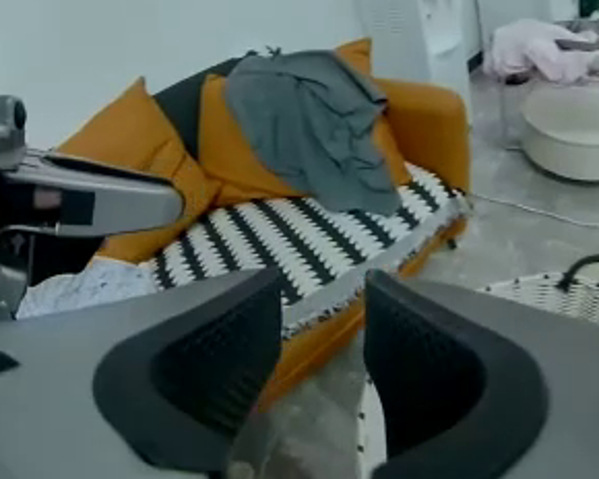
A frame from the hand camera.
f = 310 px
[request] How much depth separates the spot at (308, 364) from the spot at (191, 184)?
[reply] 156 millimetres
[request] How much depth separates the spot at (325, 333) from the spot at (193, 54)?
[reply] 249 millimetres
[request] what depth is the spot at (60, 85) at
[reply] 656 millimetres
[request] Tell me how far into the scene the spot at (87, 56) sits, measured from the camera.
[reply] 650 millimetres
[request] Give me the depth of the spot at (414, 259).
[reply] 592 millimetres
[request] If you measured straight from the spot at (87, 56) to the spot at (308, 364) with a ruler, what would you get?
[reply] 883 millimetres
